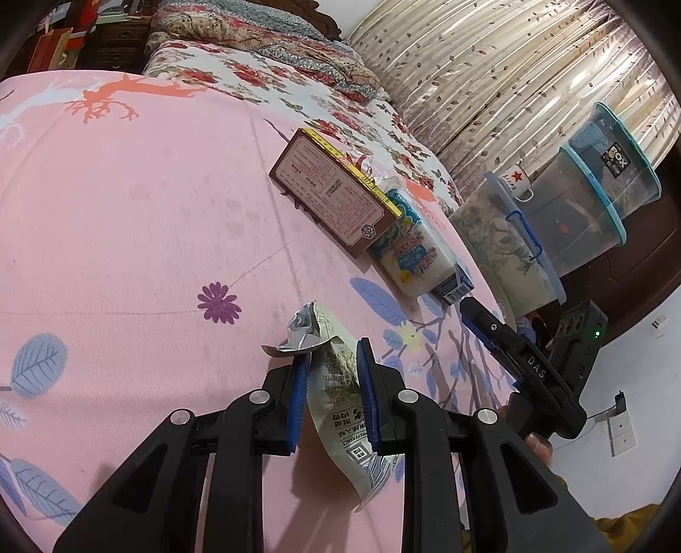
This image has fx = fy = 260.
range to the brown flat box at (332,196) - 219 mm
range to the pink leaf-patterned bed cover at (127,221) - 121 mm
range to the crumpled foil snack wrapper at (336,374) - 117 mm
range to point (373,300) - 230 mm
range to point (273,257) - 182 mm
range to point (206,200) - 170 mm
